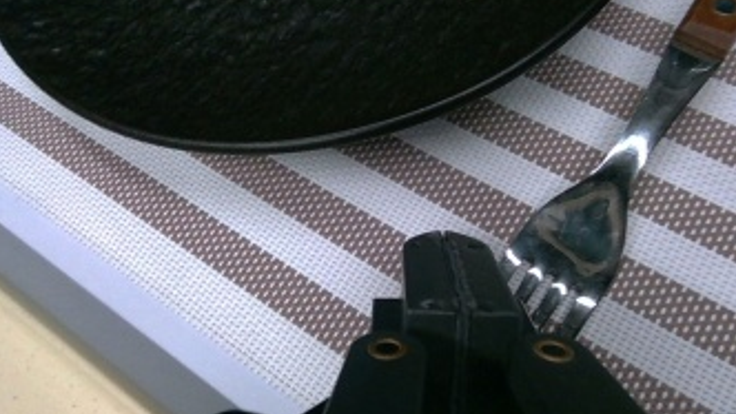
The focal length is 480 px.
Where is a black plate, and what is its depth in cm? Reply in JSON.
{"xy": [240, 60], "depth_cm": 13.3}
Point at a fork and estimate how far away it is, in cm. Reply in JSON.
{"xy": [559, 262], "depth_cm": 11.8}
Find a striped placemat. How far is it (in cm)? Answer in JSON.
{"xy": [256, 240], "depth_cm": 13.1}
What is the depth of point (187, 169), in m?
0.14
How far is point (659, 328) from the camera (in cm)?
11.2
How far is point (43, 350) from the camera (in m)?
0.12
